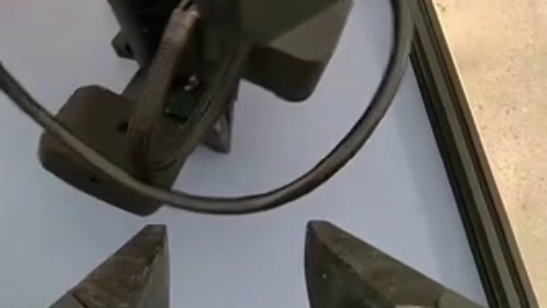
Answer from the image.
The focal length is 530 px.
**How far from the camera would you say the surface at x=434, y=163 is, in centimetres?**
About 39.3 cm.

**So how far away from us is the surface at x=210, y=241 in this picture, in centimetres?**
About 32.7 cm.

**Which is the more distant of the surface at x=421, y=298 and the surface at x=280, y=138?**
The surface at x=280, y=138 sits farther back.

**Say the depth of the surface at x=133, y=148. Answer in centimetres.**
Its depth is about 22.0 cm.

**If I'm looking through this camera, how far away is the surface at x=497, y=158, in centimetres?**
I'd say 144.2 cm.

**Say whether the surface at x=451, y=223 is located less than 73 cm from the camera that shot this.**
yes

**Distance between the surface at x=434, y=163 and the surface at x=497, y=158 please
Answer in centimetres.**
That's roughly 113.6 cm.

